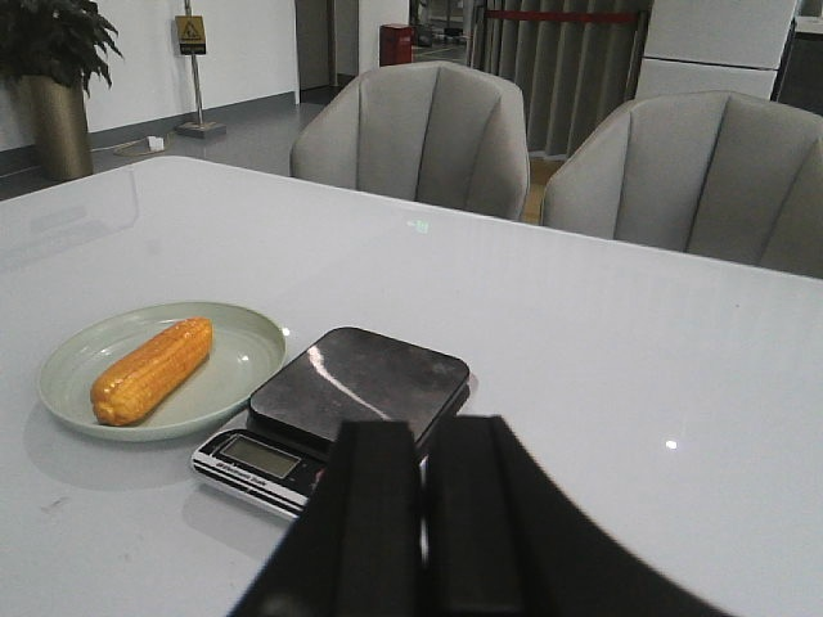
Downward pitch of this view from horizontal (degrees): 28
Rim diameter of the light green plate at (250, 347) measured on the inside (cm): 19.1
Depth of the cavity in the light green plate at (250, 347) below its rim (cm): 2.1
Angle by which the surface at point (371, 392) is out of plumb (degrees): 89
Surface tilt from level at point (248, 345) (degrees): 11
